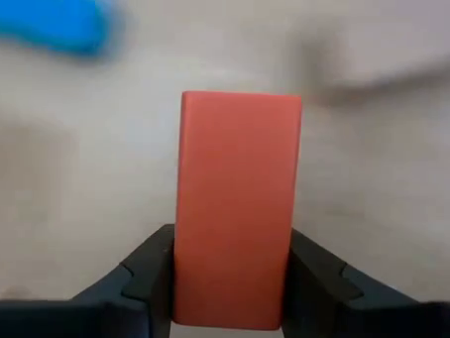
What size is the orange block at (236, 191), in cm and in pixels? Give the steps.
Physical size ≈ 5.9 cm
Edge pixels: (229, 327), (242, 93)
Size in pixels = √((242 − 229)² + (327 − 93)²) = 234 px
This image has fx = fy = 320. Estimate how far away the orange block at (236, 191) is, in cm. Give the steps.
Depth = focal length × physical size ÷ size in pixels = 320 × 5.9 ÷ 234 = 8.1 cm
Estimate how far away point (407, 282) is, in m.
0.133
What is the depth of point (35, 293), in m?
0.160
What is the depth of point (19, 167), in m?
0.159
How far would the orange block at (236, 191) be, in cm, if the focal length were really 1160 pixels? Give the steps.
Depth = focal length × physical size ÷ size in pixels = 1160 × 5.9 ÷ 234 = 29.2 cm
